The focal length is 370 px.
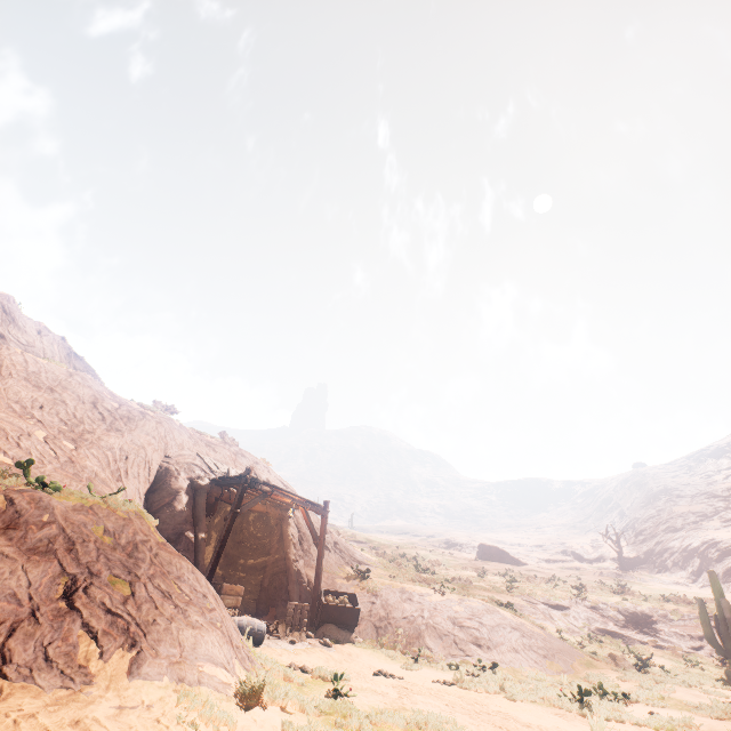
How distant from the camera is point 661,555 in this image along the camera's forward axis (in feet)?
164

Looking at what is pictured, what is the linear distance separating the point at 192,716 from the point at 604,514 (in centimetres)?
9610

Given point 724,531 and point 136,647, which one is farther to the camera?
point 724,531

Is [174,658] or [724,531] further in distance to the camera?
[724,531]

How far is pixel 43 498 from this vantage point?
6457 mm

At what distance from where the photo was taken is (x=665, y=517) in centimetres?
5928

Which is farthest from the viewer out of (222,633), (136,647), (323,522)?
(323,522)

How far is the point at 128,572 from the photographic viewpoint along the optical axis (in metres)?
6.22

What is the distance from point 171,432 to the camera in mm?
16031

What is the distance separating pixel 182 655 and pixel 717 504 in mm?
78897

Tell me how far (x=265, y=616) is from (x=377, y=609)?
4531 mm

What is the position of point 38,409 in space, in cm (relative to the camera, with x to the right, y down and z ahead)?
(-1078, 145, 1204)

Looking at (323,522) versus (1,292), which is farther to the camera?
(1,292)

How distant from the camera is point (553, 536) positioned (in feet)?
247

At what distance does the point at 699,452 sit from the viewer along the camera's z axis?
78000mm

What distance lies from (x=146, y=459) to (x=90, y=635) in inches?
379

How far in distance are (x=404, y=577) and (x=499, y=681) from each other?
11077 mm

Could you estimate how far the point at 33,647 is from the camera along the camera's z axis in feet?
14.8

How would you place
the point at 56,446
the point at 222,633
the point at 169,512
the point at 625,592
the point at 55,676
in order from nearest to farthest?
the point at 55,676
the point at 222,633
the point at 56,446
the point at 169,512
the point at 625,592

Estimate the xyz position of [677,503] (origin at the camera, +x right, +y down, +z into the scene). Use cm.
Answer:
(5315, 2342, 6219)

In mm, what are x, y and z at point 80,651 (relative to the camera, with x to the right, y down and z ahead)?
(-3643, 3657, 4672)

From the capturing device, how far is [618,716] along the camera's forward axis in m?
7.66

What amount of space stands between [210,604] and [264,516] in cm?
1160
